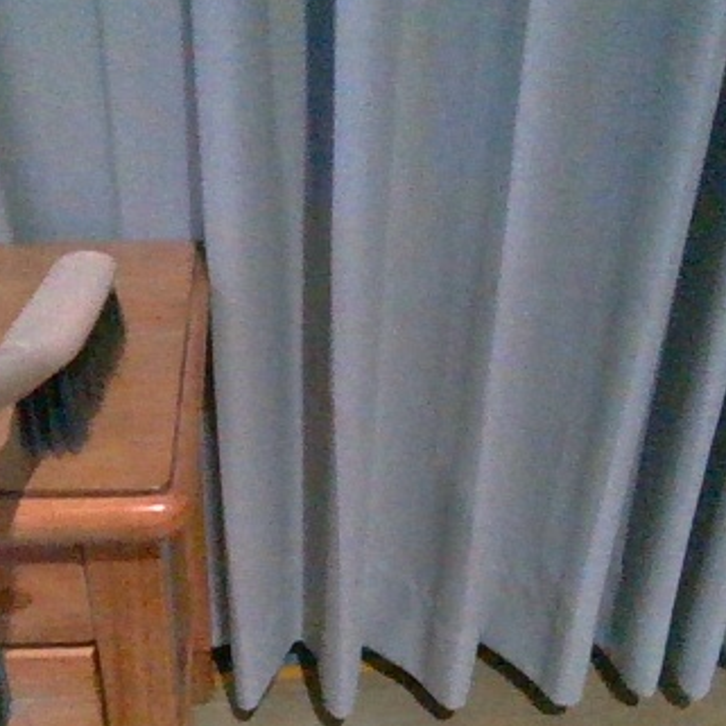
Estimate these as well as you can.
remaining fingertip advance to the brush at (59, 351) (centimetres): 31.4
L/R of the brush at (59, 351) w.r.t. gripper: left
